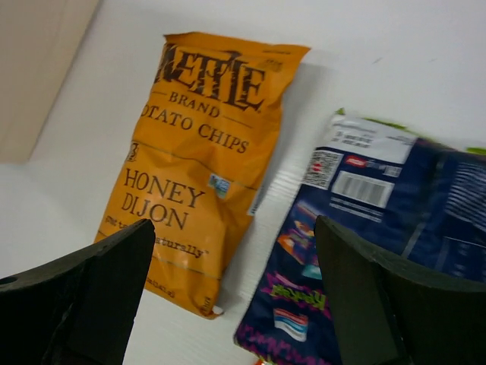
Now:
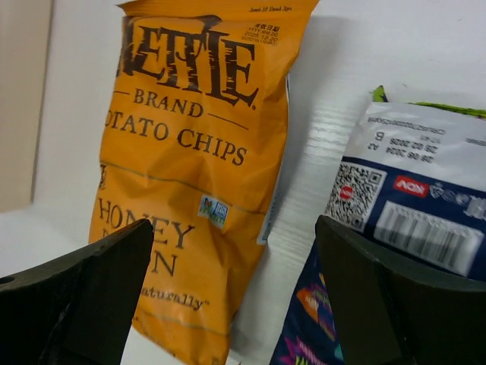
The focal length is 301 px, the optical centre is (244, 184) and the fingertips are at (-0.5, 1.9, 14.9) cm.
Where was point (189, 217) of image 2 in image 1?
[201, 185]
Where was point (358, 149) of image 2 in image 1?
[325, 141]
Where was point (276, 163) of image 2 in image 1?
[269, 152]
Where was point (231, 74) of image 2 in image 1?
[245, 89]
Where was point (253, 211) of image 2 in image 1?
[248, 186]
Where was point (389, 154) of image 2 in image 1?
[345, 144]
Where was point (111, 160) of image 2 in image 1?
[143, 140]
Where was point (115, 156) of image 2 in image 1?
[147, 137]
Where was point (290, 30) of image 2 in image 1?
[289, 66]
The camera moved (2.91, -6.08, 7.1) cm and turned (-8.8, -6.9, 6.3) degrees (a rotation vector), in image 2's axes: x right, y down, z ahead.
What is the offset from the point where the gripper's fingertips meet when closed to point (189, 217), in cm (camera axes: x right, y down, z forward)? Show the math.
Match in image 1: (201, 185)
Lens distortion: small
Corrected for the turn = (201, 185) rotated by (8.8, 6.9, -6.3) degrees = (235, 141)
Disparity in y = 141 − 217 = -76 px
Pixels from centre = 141 − 184 = -43 px
Depth = (focal length × move down − pixels from centre × move ahead) / disparity = (301 × (-6.08) − (-43) × 7.1) / (-76) = (-1830.08 − (-305.3)) / (-76) = -1524.78 / (-76) = 20.1 cm
Right of the camera = (x − centre x) × depth / focal length = (189 − 244) × 20.1 / 301 = -3.7 cm
Down from the camera = (y − centre y) × depth / focal length = (217 − 184) × 20.1 / 301 = 2.2 cm
Offset = (right, down, depth) − fingertips = (-3.7, 2.2, 20.1) − (-0.5, 1.9, 14.9) = (-3.2, 0.3, 5.2) cm
Between the fingers? no
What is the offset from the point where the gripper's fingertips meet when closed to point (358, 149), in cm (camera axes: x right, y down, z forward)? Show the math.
Match in image 1: (325, 141)
Lens distortion: small
Corrected for the turn = (325, 141) rotated by (8.8, 6.9, -6.3) degrees = (361, 78)
Disparity in y = 78 − 149 = -71 px
Pixels from centre = 78 − 184 = -106 px
Depth = (focal length × move down − pixels from centre × move ahead) / disparity = (301 × (-6.08) − (-106) × 7.1) / (-71) = (-1830.08 − (-752.6)) / (-71) = -1077.48 / (-71) = 15.2 cm
Right of the camera = (x − centre x) × depth / focal length = (358 − 244) × 15.2 / 301 = 5.8 cm
Down from the camera = (y − centre y) × depth / focal length = (149 − 184) × 15.2 / 301 = -1.8 cm
Offset = (right, down, depth) − fingertips = (5.8, -1.8, 15.2) − (-0.5, 1.9, 14.9) = (6.3, -3.7, 0.3) cm
Between the fingers? no
